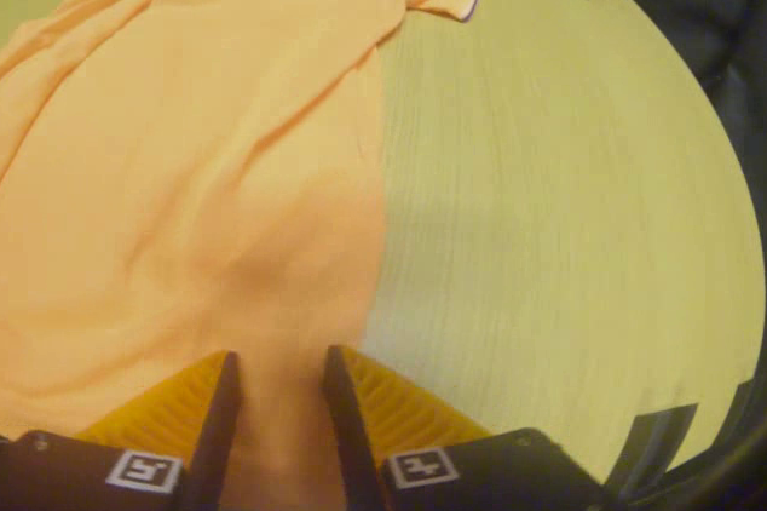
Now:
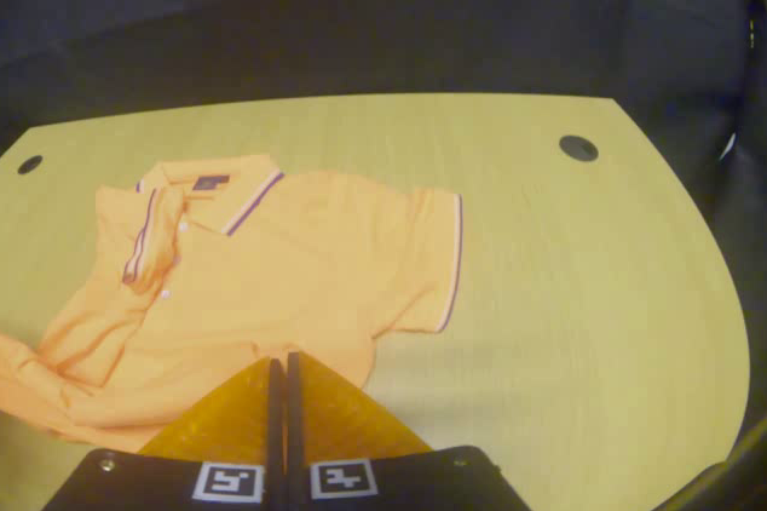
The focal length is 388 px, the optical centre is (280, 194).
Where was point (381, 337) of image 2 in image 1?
[411, 11]
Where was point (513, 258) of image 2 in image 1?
[521, 8]
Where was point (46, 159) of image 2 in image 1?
out of view
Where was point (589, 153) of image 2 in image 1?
out of view
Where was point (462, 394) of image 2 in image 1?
[485, 60]
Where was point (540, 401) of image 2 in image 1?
[559, 92]
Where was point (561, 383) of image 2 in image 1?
[576, 89]
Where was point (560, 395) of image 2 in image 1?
[577, 97]
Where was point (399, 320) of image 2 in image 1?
[424, 1]
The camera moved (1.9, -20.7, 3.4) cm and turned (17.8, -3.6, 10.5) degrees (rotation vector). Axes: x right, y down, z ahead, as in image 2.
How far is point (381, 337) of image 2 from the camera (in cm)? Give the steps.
Match in image 1: (411, 11)
Lens distortion: too large to triangulate
Depth: about 25.5 cm
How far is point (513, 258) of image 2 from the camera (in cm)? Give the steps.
Match in image 1: (521, 8)
Lens distortion: too large to triangulate
Depth: about 28.0 cm
